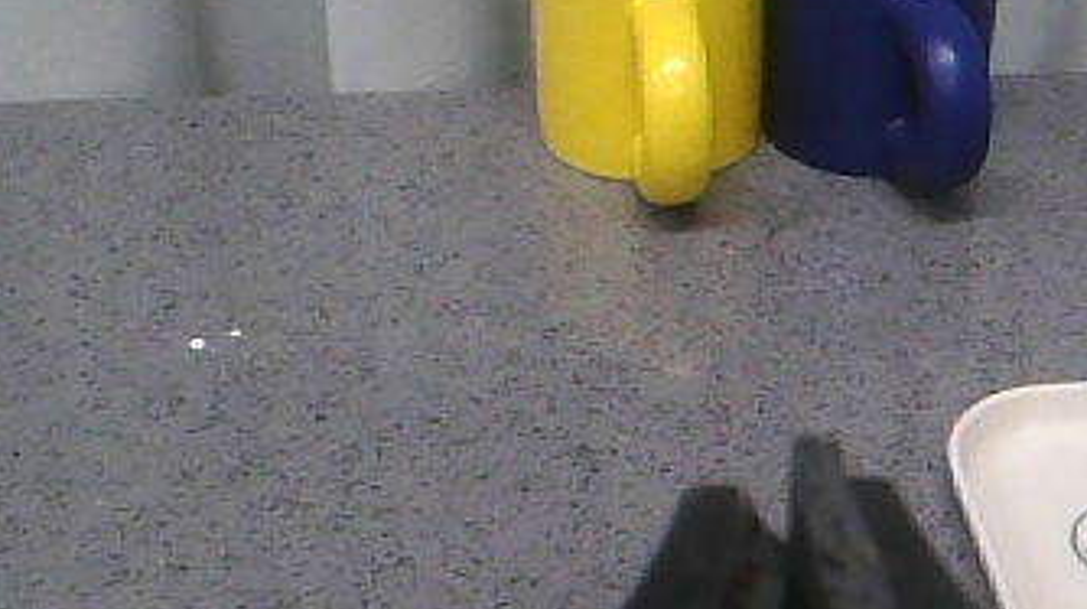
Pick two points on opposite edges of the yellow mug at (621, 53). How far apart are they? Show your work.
Physical size ≈ 8.4 cm
Edge pixels: (535, 53), (759, 53)
Size in pixels = 759 - 535 = 224 px
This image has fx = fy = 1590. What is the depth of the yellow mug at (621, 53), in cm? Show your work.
Distance = focal length · physical size / size in pixels = 1590 · 8.4 / 224 = 59.6 cm
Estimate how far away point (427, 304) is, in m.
0.523
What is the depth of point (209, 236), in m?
0.557
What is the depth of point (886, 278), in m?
0.543
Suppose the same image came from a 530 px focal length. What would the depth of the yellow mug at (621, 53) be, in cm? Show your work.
Distance = focal length · physical size / size in pixels = 530 · 8.4 / 224 = 19.9 cm
